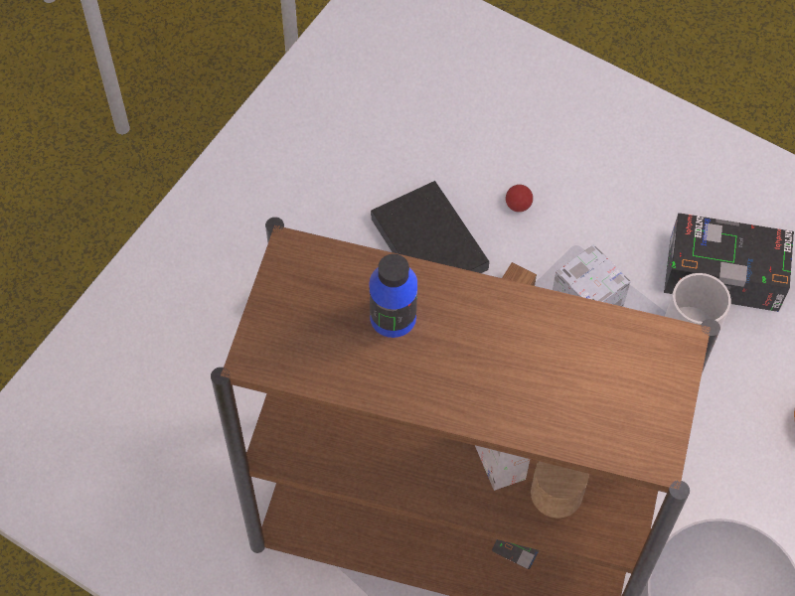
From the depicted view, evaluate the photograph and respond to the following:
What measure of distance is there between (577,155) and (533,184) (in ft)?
0.279

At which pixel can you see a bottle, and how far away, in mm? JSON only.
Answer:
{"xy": [393, 297], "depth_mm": 1467}

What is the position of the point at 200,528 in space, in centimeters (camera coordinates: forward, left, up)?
(196.0, 25.4, -29.8)

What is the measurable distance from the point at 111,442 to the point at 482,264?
561mm

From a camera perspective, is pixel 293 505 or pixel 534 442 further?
pixel 293 505

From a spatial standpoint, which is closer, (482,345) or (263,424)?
(482,345)

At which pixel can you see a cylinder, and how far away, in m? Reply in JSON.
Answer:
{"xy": [557, 490], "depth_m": 1.651}

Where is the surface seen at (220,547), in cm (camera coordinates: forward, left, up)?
(194.8, 22.7, -32.0)

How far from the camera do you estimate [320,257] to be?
1.577 m

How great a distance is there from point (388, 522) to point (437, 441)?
0.249 m

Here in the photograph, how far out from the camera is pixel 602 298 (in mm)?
1896

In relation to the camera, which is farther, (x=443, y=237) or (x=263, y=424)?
(x=443, y=237)

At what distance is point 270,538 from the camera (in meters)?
1.938

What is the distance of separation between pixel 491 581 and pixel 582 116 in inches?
29.23

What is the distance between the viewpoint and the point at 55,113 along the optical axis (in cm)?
305.3

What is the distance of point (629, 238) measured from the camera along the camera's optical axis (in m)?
2.174

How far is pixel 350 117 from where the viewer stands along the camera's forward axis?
89.46 inches

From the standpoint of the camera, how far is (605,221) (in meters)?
2.188

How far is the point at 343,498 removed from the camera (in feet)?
5.634
